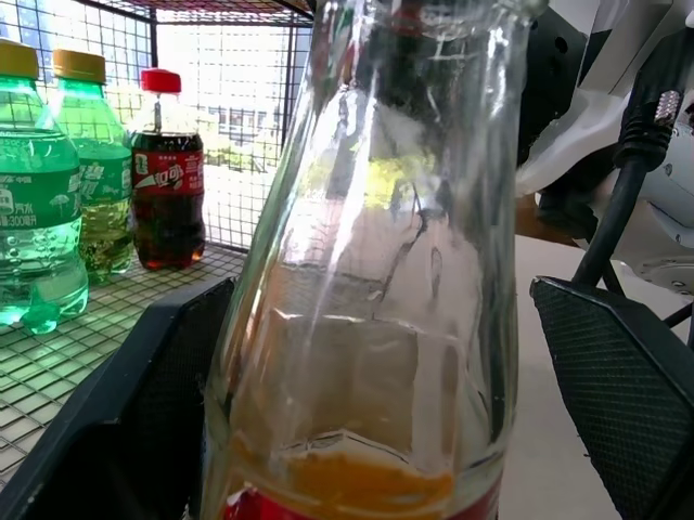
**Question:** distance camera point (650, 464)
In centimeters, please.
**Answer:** 6.0

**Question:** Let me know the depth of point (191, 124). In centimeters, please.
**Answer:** 34.7

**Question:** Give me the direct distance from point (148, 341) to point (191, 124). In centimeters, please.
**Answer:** 32.3

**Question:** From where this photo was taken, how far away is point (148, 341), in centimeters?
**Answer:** 6.4

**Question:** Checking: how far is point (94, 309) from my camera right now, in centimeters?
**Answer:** 28.6

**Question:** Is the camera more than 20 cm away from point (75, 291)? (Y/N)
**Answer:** Y

